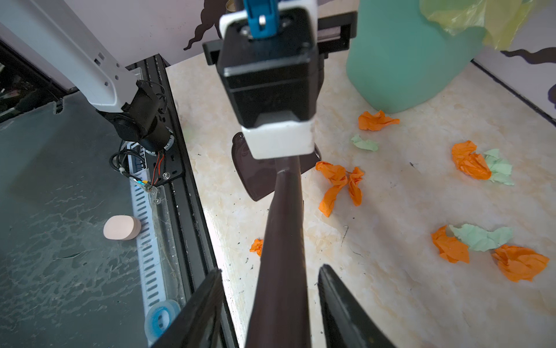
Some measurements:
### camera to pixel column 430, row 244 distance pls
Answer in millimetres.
Roughly 325 mm.

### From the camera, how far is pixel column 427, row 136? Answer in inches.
Roughly 15.9 in.

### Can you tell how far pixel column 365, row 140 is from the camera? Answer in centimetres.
Roughly 40.7 cm.

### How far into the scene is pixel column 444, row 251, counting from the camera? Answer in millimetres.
Roughly 307 mm.

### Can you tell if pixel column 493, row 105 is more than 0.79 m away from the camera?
No.

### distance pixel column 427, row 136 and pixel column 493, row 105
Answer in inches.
Roughly 6.6 in.

